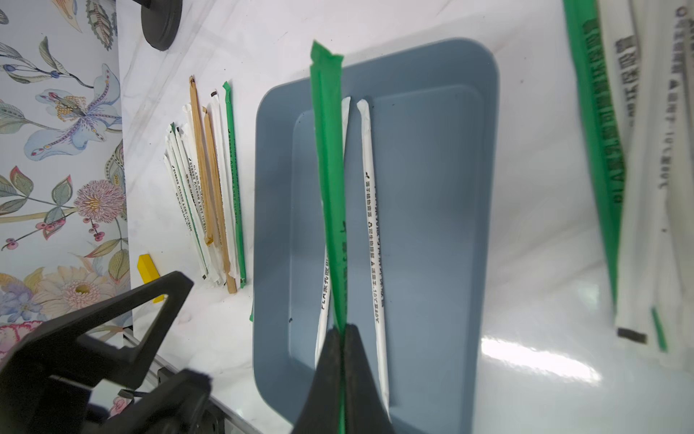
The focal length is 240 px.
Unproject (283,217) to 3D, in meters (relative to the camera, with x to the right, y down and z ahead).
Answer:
(-0.059, 0.005, 0.249)

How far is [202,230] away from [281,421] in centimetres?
24.8

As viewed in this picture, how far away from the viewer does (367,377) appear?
0.071 m

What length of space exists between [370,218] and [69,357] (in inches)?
7.93

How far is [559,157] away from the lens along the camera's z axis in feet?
0.459

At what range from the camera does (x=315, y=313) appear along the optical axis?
24.1cm

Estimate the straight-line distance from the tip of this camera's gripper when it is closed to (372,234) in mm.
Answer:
112

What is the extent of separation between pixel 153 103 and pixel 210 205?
259 millimetres

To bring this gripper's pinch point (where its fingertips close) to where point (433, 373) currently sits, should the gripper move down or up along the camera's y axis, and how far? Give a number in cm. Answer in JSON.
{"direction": "down", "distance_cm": 6.0}

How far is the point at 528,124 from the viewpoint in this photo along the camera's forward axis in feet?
0.483

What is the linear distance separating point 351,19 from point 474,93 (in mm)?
127

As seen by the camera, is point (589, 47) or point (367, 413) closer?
point (367, 413)

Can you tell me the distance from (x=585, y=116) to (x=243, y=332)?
369 mm

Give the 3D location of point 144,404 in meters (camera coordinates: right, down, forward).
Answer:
(-0.069, 0.063, 0.085)

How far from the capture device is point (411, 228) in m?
0.185

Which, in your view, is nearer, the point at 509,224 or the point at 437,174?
the point at 509,224

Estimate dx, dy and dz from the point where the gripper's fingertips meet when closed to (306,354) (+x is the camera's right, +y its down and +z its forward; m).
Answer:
(-0.036, 0.085, 0.154)

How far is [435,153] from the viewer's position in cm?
17.5

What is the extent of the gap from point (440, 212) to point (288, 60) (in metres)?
0.211

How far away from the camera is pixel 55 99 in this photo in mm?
477

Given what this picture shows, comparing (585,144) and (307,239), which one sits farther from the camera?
(307,239)

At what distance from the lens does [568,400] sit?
141mm

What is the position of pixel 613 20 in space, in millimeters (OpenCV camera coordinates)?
(141, -92, 125)

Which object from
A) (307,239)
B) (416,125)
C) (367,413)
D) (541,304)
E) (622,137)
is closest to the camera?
(367,413)

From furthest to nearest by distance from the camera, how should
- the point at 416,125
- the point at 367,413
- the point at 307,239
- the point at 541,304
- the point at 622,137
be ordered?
the point at 307,239, the point at 416,125, the point at 541,304, the point at 622,137, the point at 367,413

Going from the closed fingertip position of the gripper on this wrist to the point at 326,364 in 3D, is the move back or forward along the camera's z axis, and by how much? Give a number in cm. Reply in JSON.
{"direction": "back", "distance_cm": 1.9}

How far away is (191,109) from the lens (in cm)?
36.2
